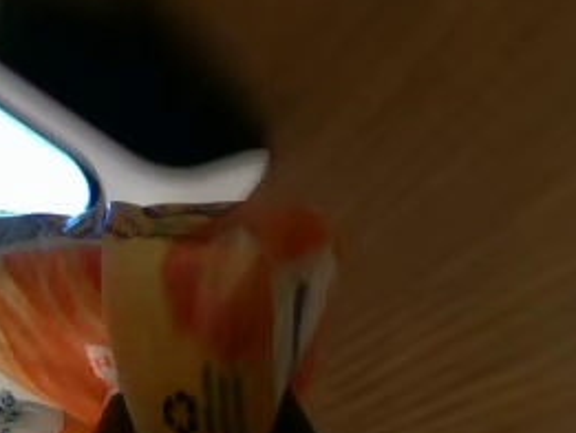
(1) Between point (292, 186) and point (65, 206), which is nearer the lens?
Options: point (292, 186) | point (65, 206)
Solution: point (65, 206)
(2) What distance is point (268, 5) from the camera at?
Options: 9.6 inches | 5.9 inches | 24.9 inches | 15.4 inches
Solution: 9.6 inches
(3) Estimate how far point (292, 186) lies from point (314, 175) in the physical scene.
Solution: 0.5 inches
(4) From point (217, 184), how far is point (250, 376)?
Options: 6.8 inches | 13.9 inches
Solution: 6.8 inches
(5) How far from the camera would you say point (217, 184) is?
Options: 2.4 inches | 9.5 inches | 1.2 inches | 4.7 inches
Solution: 9.5 inches
